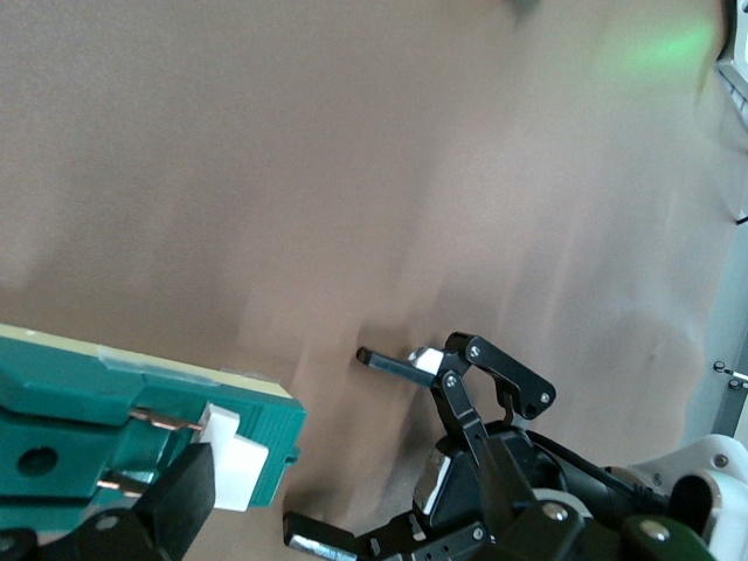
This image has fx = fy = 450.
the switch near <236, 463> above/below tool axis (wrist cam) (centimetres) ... down: 0.4
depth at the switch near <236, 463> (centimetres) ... 16.0
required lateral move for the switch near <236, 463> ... left
